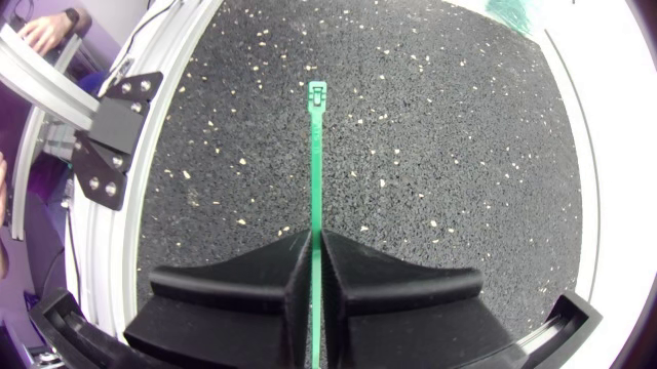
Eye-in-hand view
**Tell me the distance from the viewpoint to the surface at <343, 171>.**
197 mm

**Tell me the distance from the viewpoint to the surface at <304, 164>.**
199 mm

**Tell me the distance from the viewpoint to the surface at <244, 216>.**
189 mm

**Tell me the distance from the viewpoint to the surface at <141, 271>.**
176 mm

**Tell me the distance from the viewpoint to the surface at <489, 205>.**
185 mm

**Tell me the distance from the viewpoint to the surface at <307, 84>.**
220 mm

